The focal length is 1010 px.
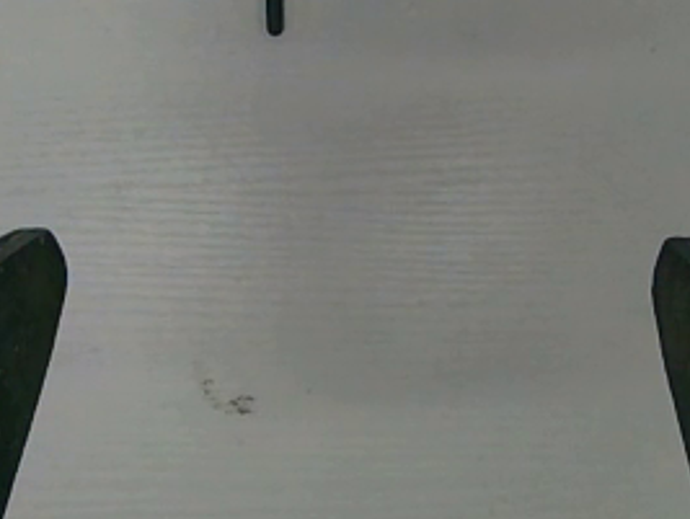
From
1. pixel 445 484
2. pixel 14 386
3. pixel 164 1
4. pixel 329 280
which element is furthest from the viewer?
pixel 445 484

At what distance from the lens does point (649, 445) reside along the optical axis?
0.309m

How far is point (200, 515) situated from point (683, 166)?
6.93 inches

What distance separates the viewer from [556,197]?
11.17 inches

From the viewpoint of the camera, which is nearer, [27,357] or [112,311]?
[27,357]

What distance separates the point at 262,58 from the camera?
27.1cm

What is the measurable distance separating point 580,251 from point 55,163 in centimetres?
14.9

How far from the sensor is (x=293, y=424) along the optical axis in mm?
307

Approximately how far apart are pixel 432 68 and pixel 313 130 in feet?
0.121

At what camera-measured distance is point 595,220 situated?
0.286 m

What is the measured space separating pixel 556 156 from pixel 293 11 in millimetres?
83

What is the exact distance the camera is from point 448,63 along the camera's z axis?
27.1 centimetres

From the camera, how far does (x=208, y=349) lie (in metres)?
0.299

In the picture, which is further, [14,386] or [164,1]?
[164,1]

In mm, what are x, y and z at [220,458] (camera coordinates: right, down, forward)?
(-36, 58, 310)

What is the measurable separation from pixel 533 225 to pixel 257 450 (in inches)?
4.15

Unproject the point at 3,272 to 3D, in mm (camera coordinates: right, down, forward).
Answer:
(-44, 1, 133)

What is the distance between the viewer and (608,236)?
0.287 meters

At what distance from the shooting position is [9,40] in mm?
270

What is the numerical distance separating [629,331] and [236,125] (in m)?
0.129

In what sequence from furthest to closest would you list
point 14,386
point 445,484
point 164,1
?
point 445,484, point 164,1, point 14,386

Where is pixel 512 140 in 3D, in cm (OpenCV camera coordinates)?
(4.7, -3.3, 27.8)
